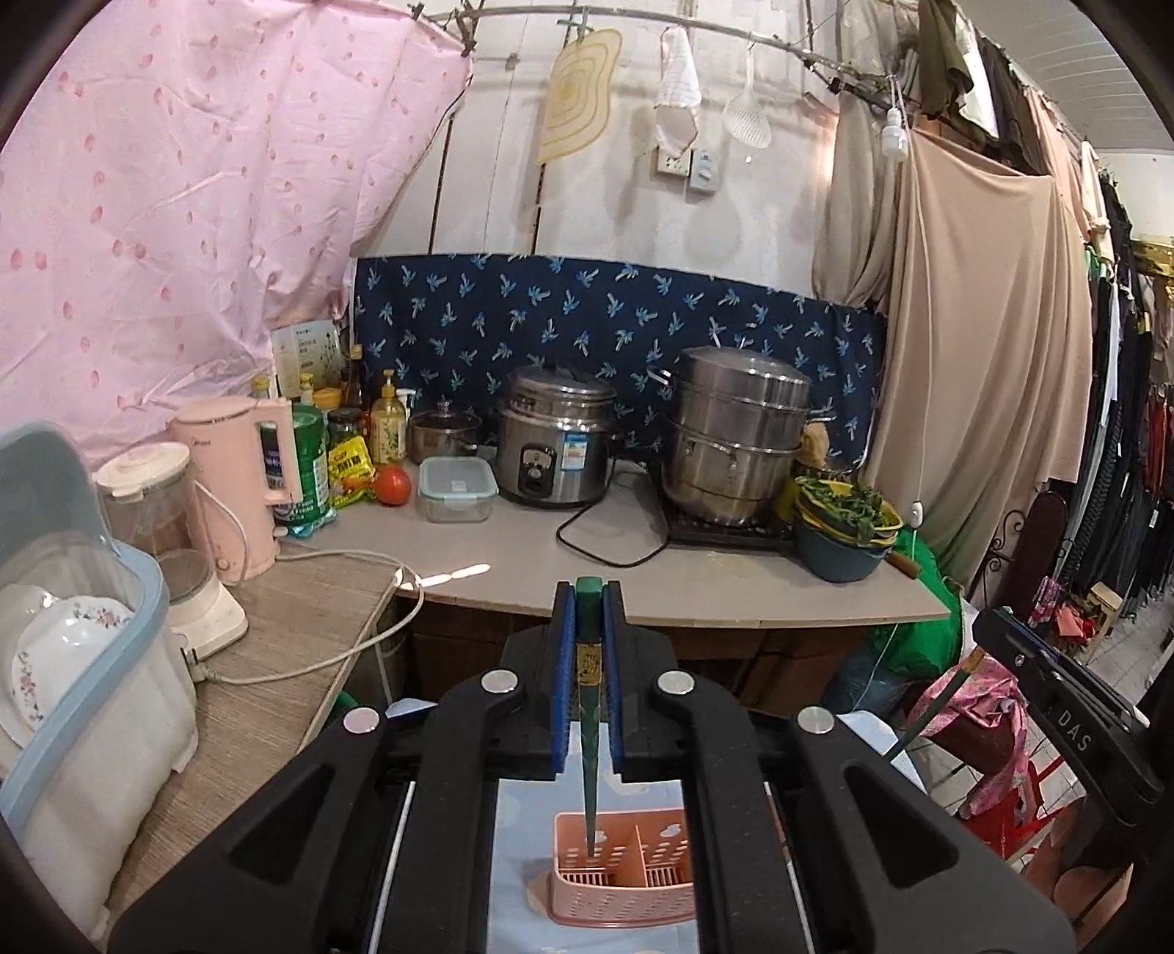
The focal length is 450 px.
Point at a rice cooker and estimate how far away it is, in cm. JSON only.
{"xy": [554, 448], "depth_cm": 86.3}
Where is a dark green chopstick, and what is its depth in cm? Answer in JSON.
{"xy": [588, 734], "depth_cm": 12.5}
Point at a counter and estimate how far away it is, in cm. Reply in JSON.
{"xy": [696, 572], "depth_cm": 77.2}
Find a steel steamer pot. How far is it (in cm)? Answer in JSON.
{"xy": [737, 434], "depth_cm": 78.2}
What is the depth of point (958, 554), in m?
1.07
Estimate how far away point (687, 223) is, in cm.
106.7
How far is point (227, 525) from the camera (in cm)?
46.2
